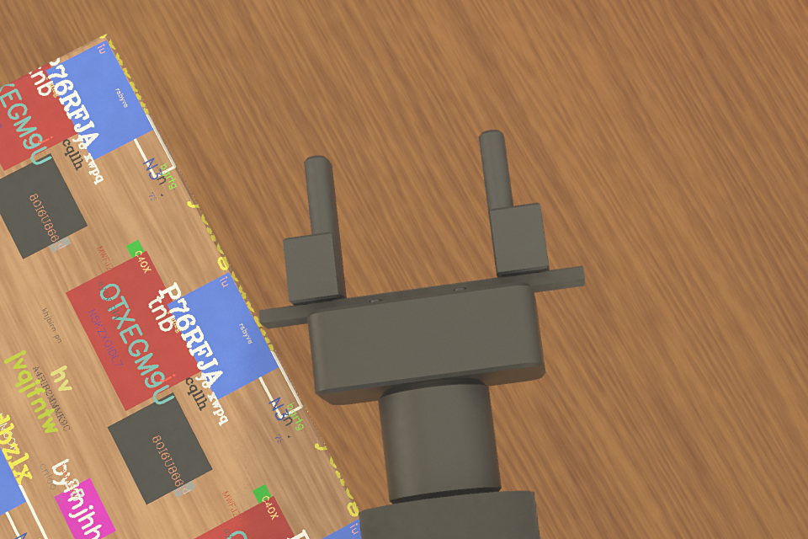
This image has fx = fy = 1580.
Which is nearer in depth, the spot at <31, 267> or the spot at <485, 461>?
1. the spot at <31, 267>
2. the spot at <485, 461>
2. the spot at <485, 461>
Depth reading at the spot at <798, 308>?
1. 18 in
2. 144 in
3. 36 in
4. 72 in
4. 72 in
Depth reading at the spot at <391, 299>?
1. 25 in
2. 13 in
1. 25 in
